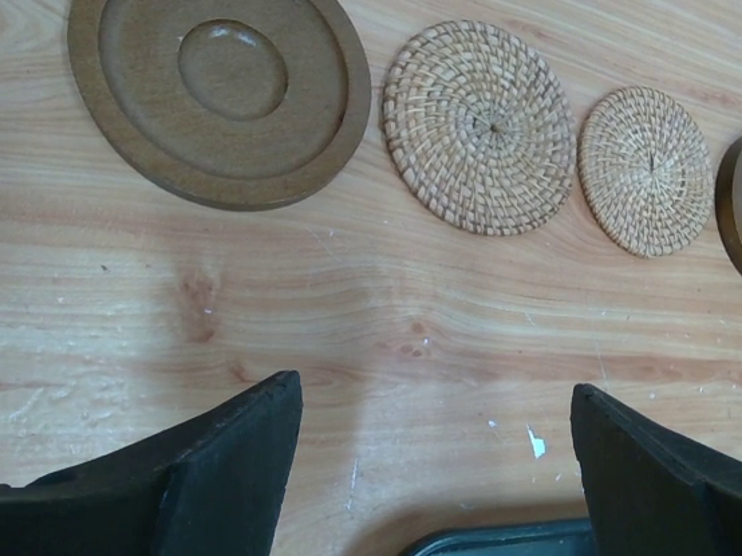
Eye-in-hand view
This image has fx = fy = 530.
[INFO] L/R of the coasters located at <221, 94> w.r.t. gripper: Left.
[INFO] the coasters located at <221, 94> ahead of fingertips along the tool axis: 11.7 centimeters.
